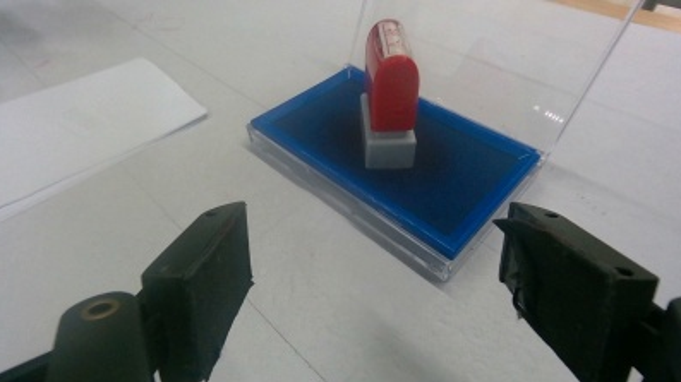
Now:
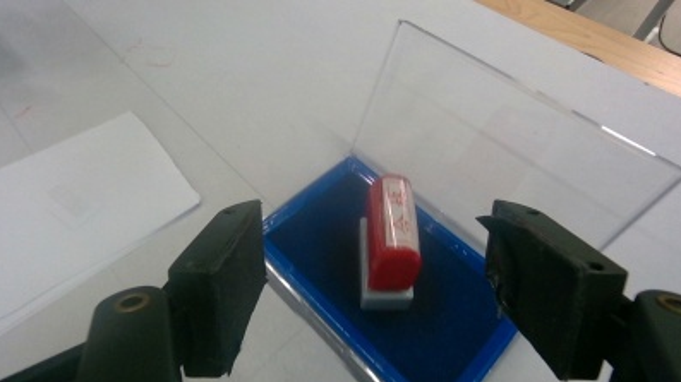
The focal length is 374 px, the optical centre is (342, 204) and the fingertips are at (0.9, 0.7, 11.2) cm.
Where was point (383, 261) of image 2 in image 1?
[382, 70]
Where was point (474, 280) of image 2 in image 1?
[472, 143]
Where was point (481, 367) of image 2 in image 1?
[490, 202]
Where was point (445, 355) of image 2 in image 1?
[453, 198]
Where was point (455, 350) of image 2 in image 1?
[463, 194]
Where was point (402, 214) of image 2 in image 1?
[397, 40]
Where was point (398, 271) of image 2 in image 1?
[398, 90]
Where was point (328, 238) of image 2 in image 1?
[330, 121]
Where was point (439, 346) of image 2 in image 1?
[447, 192]
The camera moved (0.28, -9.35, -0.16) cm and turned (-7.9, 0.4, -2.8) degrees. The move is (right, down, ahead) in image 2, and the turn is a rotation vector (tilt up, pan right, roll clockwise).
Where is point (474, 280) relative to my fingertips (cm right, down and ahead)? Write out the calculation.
Same point in image 1: (472, 143)
Lens distortion: small
Corrected for the turn = (472, 143) rotated by (7.9, -0.4, 2.8) degrees = (477, 95)
Parallax in y = 95 - 280 = -185 px
Pixels from centre = 95 - 204 = -109 px
Depth = (focal length × move down - pixels from centre × move ahead) / parallax = (374 × (-9.35) - (-109) × (-0.16)) / (-185) = (-3496.9 - 17.44) / (-185) = -3514.34 / (-185) = 19.0 cm
Right of the camera = (x - centre x) × depth / focal length = (474 - 342) × 19.0 / 374 = 6.7 cm
Down from the camera = (y - centre y) × depth / focal length = (280 - 204) × 19.0 / 374 = 3.9 cm
From the fingertips = (right, down, depth) - fingertips = (6.7, 3.9, 19.0) - (0.9, 0.7, 11.2) = (5.8, 3.2, 7.8) cm
Between the fingers? no
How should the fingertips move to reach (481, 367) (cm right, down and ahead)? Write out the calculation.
Same point in image 1: (490, 202)
Lens distortion: small
Corrected for the turn = (490, 202) rotated by (7.9, -0.4, 2.8) degrees = (489, 157)
Parallax in y = 157 - 367 = -210 px
Pixels from centre = 157 - 204 = -47 px
Depth = (focal length × move down - pixels from centre × move ahead) / parallax = (374 × (-9.35) - (-47) × (-0.16)) / (-210) = (-3496.9 - 7.52) / (-210) = -3504.42 / (-210) = 16.7 cm
Right of the camera = (x - centre x) × depth / focal length = (481 - 342) × 16.7 / 374 = 6.2 cm
Down from the camera = (y - centre y) × depth / focal length = (367 - 204) × 16.7 / 374 = 7.3 cm
From the fingertips = (right, down, depth) - fingertips = (6.2, 7.3, 16.7) - (0.9, 0.7, 11.2) = (5.3, 6.6, 5.5) cm
Between the fingers? no
